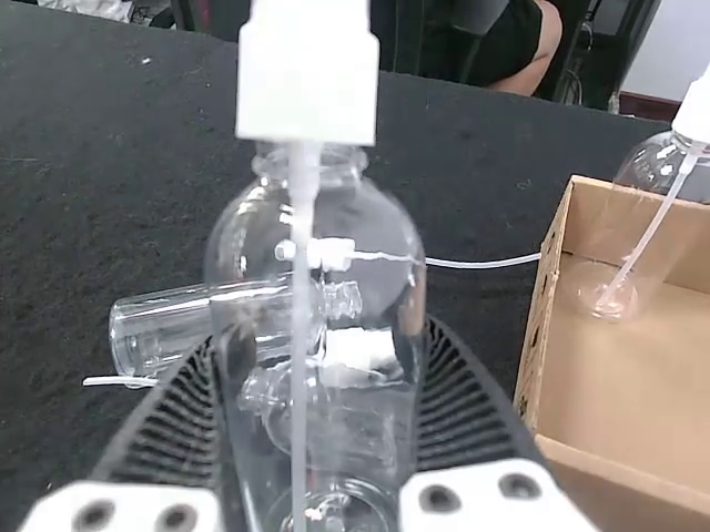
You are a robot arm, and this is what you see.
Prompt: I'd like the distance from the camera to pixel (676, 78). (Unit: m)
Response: 1.699 m

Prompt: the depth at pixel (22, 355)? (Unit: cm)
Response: 26.9 cm

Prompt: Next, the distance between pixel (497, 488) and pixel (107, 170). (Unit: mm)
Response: 371 mm

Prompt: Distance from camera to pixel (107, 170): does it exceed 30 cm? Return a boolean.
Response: true

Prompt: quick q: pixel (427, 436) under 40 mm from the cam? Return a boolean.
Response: false

